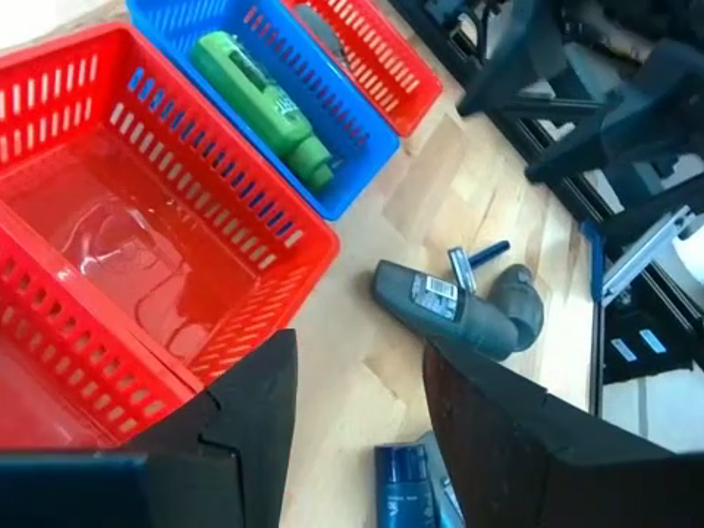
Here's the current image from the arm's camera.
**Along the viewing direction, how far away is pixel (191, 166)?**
About 248 millimeters.

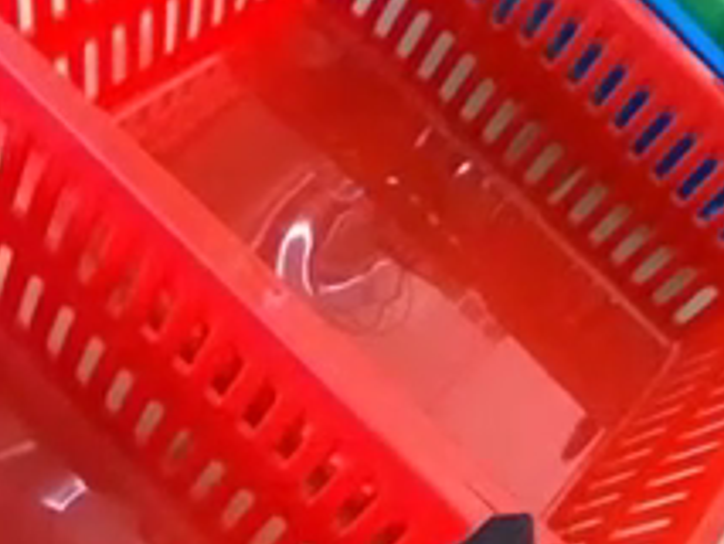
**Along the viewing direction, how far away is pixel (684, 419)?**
About 219 millimeters.

